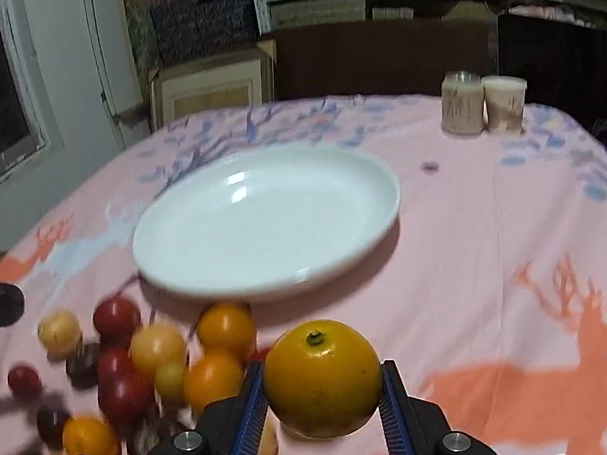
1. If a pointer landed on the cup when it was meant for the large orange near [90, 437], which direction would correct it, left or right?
left
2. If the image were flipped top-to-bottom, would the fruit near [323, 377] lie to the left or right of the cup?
left
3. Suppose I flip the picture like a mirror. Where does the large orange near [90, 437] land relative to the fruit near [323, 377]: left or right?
right
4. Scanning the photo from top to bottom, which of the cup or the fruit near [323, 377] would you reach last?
the fruit
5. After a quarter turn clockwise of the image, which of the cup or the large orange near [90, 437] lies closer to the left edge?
the large orange
